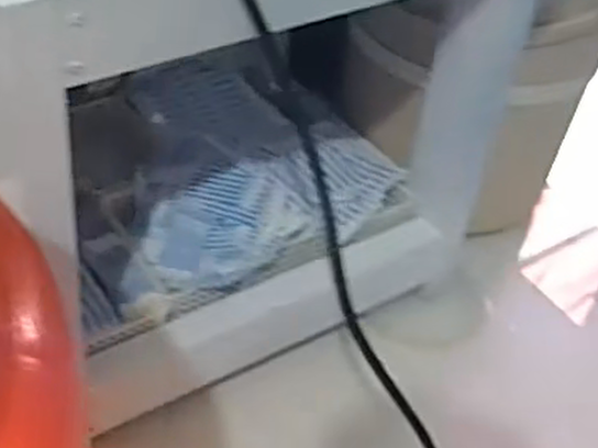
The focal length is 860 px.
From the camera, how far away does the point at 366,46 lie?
770 mm

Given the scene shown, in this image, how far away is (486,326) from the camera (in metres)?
0.752

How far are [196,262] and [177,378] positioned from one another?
0.086m

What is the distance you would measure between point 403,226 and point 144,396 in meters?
0.242

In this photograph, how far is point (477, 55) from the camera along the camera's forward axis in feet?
1.994

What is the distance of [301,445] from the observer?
2.045ft

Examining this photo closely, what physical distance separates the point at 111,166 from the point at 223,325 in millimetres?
176

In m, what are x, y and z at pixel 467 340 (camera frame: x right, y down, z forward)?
(0.136, 0.095, 0.742)

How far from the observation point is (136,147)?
706 mm

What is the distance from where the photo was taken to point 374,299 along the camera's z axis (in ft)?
2.281

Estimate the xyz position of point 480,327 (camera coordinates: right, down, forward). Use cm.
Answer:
(14.8, 8.5, 75.1)

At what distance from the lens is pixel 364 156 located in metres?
0.722

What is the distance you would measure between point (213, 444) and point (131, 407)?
0.230 feet

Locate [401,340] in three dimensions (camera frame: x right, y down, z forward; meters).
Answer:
(0.080, 0.092, 0.716)

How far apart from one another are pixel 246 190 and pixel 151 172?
0.279 feet

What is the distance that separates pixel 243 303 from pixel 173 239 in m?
0.074

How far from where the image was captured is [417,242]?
0.702 metres

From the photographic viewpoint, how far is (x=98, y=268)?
615 mm
